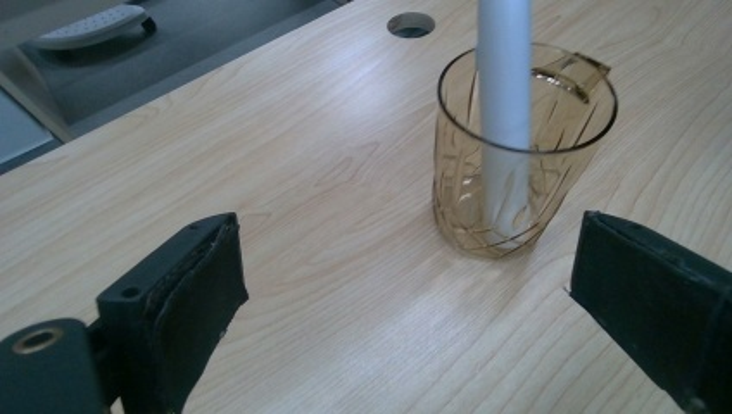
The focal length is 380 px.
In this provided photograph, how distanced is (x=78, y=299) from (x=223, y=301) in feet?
0.725

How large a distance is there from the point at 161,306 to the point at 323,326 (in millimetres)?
164

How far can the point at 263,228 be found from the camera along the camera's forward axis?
0.846ft

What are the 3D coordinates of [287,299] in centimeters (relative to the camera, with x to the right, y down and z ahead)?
(-4.8, 5.6, 22.7)

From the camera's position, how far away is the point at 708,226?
9.11 inches

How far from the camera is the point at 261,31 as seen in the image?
1503mm

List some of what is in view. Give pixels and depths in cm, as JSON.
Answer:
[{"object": "cup", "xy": [518, 173], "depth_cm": 15.8}, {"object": "toothbrush handle", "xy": [504, 94], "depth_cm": 17.8}]

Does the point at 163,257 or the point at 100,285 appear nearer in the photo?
the point at 163,257

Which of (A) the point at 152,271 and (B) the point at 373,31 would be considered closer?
(A) the point at 152,271

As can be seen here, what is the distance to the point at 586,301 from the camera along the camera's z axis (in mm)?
91

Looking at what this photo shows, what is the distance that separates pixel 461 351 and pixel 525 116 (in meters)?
0.127

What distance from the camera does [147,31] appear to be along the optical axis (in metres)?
1.562

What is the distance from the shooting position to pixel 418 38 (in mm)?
370

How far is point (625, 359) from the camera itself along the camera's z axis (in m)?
0.192

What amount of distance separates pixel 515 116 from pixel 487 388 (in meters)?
0.138

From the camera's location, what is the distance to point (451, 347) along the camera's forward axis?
203 millimetres

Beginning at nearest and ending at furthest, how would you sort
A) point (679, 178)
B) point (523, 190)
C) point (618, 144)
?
1. point (523, 190)
2. point (679, 178)
3. point (618, 144)

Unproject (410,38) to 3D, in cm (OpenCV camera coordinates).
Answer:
(4.3, -16.8, 37.1)
